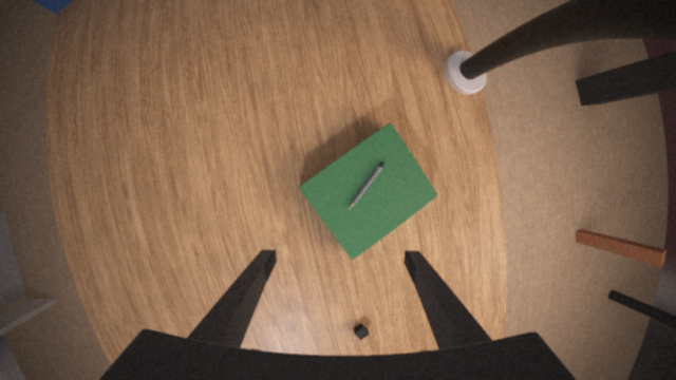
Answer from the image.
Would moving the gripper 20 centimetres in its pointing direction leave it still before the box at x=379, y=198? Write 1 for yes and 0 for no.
1
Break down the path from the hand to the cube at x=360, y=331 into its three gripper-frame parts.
3.9 centimetres to the right, 30.0 centimetres down, 27.5 centimetres forward
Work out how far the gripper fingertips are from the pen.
approximately 28.8 centimetres
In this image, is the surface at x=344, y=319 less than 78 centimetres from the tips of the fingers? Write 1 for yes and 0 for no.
1
